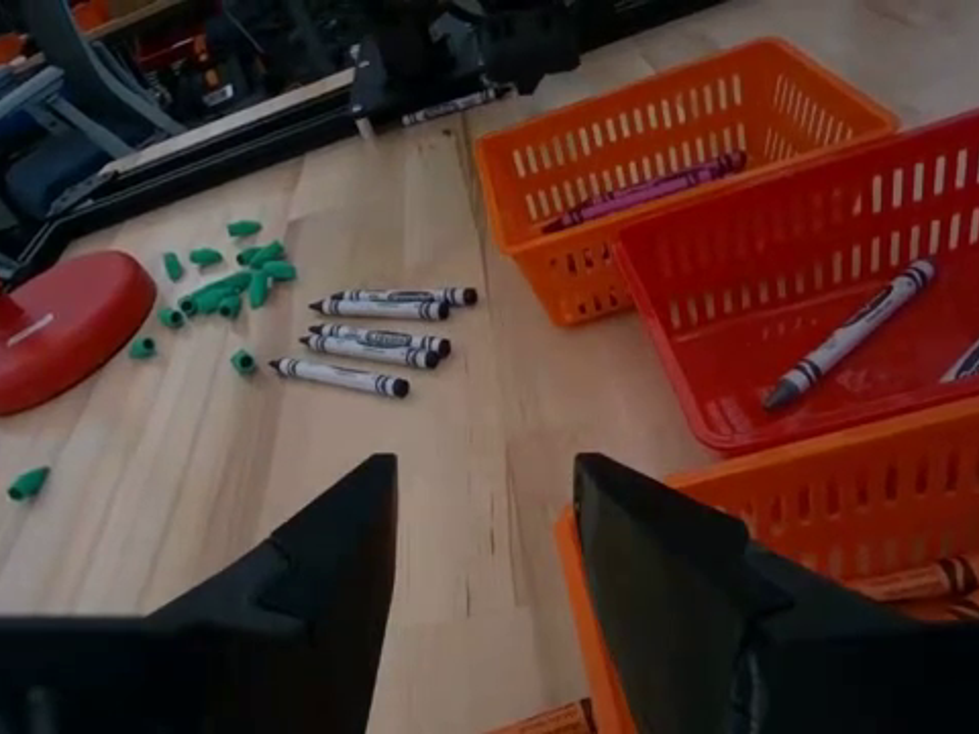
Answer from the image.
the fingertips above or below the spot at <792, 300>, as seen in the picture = Below
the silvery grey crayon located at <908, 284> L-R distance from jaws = 6.5 in to the right
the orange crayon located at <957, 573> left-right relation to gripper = Right
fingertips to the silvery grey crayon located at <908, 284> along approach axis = 5.8 in
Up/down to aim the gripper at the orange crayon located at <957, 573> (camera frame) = Down
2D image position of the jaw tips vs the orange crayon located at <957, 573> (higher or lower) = Higher
